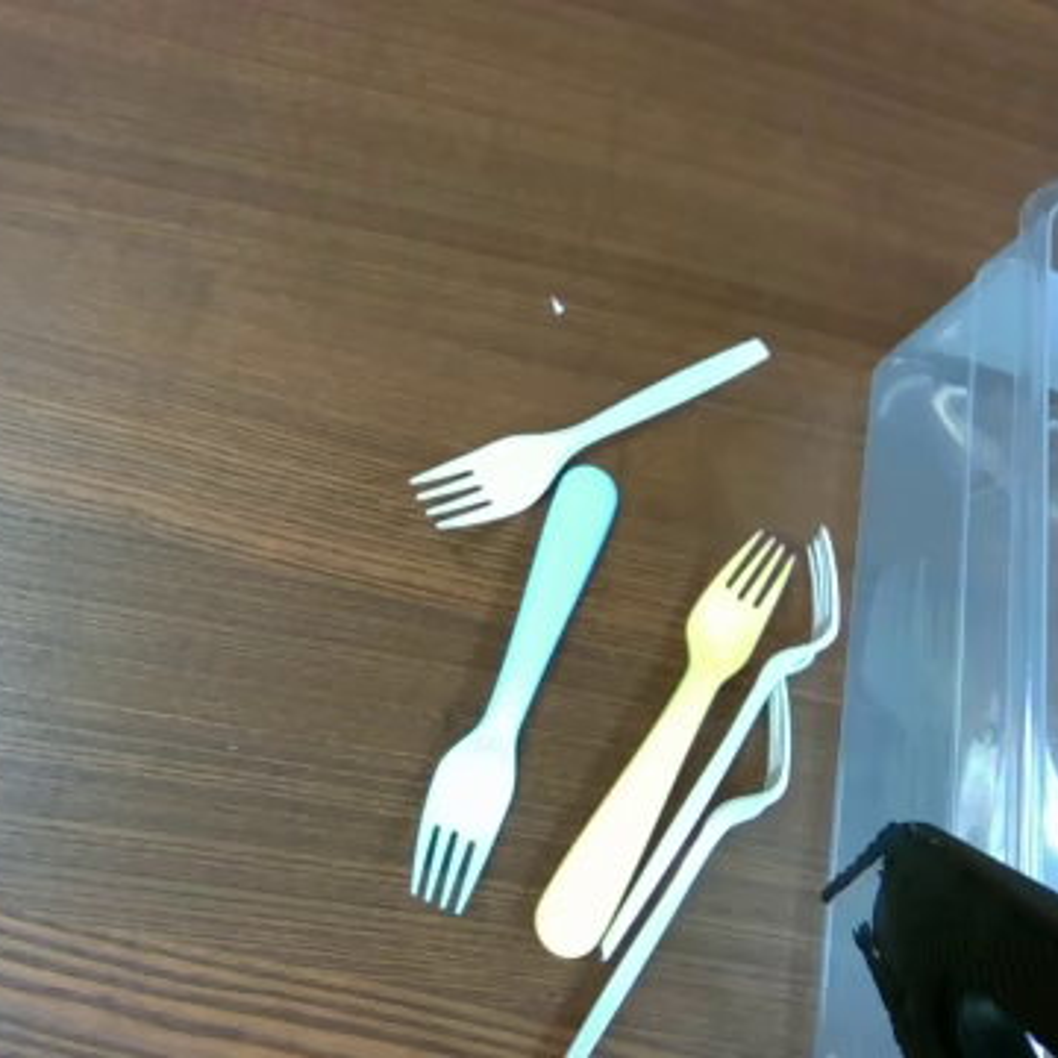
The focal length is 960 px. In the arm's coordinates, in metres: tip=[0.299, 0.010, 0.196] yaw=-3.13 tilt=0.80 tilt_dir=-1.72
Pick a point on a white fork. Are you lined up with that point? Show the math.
White fork: at (480, 486)
Where the gripper would land if lowered vertically: (303, 860)
Error right in the image: about 0.054 m
Error up in the image: about 0.126 m
Image right, in the arm's axes = (cos(yaw), sin(yaw)) = (cos(-3.13), sin(-3.13)) = (-1.000, -0.012)
Image up, in the arm's axes = (-sin(yaw), cos(yaw)) = (0.012, -1.000)
Move = error right * image right + error up * image up = 0.054 * (-1.000, -0.012) + 0.126 * (0.012, -1.000) = (-0.052, -0.127) m
Goal = tip + move = (0.299, 0.010) + (-0.052, -0.127) = (0.247, -0.117) m
Length of the move = sqrt((-0.052)^2 + (-0.127)^2) = 0.137 m
Lined up (within 0.02 m)? 0.137 >= 0.02, so no
